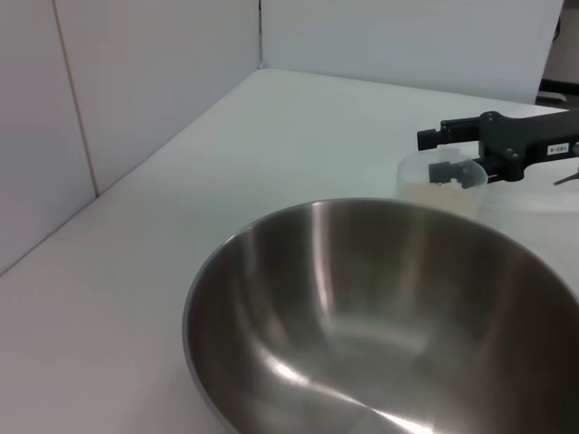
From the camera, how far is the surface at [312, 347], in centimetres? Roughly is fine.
About 39 centimetres from the camera.
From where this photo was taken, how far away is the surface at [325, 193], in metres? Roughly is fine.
About 0.56 metres from the camera.
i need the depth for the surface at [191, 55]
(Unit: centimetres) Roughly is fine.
Approximately 65 centimetres.
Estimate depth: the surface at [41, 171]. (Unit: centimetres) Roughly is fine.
Around 47 centimetres.
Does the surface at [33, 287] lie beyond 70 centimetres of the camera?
Nope.
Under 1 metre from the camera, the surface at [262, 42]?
Yep.
